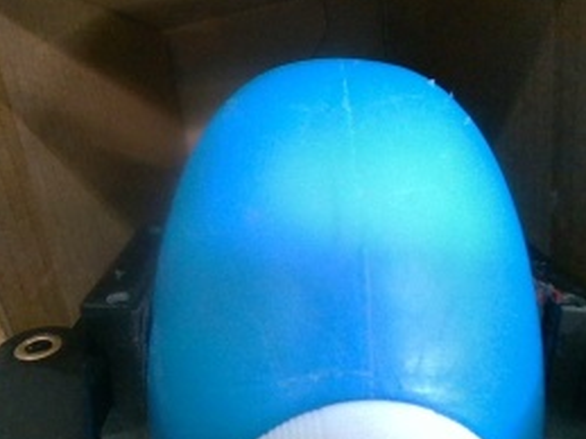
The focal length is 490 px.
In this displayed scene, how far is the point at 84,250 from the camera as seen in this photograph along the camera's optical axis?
93 mm

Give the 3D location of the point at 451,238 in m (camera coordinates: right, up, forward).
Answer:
(0.024, -0.003, 0.074)

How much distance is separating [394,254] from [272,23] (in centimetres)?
16.3

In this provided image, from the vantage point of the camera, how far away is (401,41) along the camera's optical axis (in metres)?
0.188

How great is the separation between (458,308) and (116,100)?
0.353 feet

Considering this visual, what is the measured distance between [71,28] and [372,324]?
0.094 metres

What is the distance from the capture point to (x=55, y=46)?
101 millimetres

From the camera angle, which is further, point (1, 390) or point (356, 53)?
point (356, 53)

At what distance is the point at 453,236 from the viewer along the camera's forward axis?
0.074m

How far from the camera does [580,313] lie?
0.079 metres

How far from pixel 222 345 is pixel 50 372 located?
24 mm

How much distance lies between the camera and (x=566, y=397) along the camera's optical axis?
0.274ft

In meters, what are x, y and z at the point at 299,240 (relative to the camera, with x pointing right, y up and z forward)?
(0.001, -0.003, 0.072)

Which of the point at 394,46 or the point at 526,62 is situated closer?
the point at 526,62

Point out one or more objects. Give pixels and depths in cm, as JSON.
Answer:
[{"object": "blue bottle", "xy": [345, 288], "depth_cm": 7.0}]

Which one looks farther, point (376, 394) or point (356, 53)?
point (356, 53)

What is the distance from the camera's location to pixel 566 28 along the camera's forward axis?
0.087 meters

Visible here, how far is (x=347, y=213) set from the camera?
0.073 m
